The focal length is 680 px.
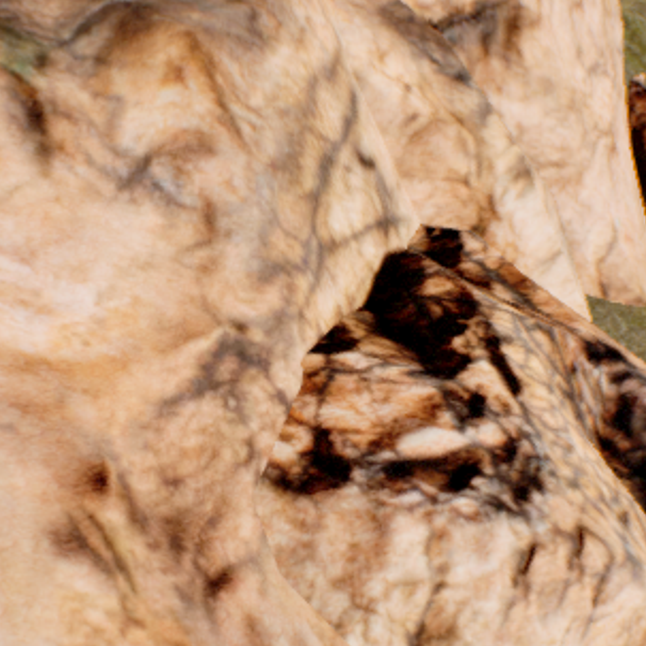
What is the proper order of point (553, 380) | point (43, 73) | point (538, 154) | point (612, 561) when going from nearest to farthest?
1. point (612, 561)
2. point (43, 73)
3. point (553, 380)
4. point (538, 154)

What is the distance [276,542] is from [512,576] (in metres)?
1.52

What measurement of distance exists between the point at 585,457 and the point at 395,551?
196cm

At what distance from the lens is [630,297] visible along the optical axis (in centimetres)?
1188

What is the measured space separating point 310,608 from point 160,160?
11.3 ft

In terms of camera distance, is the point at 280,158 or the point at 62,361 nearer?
the point at 62,361

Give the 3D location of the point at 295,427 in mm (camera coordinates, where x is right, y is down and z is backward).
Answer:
(-211, 755, -4791)

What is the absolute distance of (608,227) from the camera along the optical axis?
1167 centimetres

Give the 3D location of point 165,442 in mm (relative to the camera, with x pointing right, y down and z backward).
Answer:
(-1002, 761, -4178)

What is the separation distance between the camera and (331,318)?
19.4 feet

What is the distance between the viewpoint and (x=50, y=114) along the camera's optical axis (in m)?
5.17

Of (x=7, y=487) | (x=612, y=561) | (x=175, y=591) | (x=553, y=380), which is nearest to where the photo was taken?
(x=7, y=487)

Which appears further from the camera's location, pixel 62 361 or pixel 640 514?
pixel 640 514

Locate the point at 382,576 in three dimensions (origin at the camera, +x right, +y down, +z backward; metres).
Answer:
(0.36, 1.58, -4.17)

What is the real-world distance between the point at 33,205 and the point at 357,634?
3549 millimetres

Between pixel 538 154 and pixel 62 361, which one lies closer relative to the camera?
pixel 62 361

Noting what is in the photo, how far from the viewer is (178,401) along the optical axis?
4.39m

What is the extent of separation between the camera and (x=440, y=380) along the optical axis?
527 centimetres

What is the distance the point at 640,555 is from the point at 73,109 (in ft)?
17.4

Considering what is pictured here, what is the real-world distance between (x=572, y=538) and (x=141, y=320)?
3188mm

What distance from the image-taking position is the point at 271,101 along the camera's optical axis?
242 inches

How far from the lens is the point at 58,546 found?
3.16 meters

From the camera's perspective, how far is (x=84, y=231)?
4.75 m
